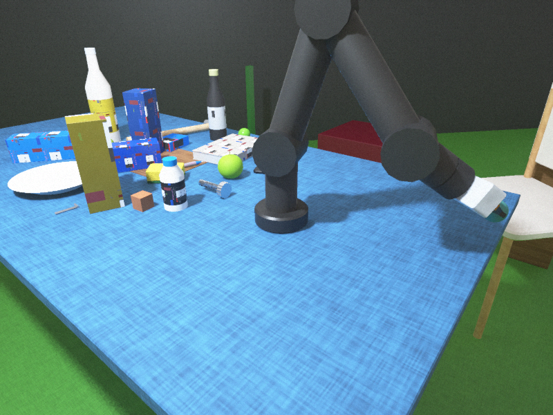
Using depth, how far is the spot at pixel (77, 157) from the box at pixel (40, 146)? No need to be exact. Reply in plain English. Around 46 cm, point to point.
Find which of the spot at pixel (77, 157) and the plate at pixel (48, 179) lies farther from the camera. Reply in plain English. Looks like the plate at pixel (48, 179).
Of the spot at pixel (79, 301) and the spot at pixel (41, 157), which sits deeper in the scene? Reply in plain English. The spot at pixel (41, 157) is deeper.
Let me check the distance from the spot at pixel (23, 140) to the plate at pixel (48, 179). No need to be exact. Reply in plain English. It's about 21 cm.
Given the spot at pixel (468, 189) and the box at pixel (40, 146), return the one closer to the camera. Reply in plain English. The spot at pixel (468, 189), I think.
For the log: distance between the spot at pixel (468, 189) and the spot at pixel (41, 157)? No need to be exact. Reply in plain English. About 115 cm.
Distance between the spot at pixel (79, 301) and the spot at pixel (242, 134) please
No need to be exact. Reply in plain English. They're about 83 cm apart.
